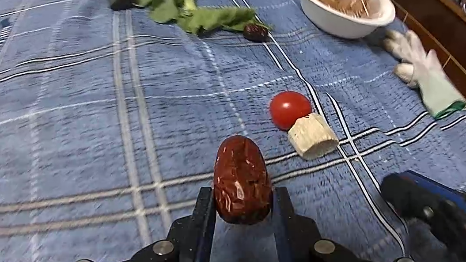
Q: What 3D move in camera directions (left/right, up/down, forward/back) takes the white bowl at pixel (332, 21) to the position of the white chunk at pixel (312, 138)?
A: Left: 6.3 cm, down: 13.7 cm, back: 12.7 cm
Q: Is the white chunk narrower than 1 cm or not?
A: Nope
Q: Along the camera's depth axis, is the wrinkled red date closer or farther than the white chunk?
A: Closer
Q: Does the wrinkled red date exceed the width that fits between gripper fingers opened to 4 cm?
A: Nope
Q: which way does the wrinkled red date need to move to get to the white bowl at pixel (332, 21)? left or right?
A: Right
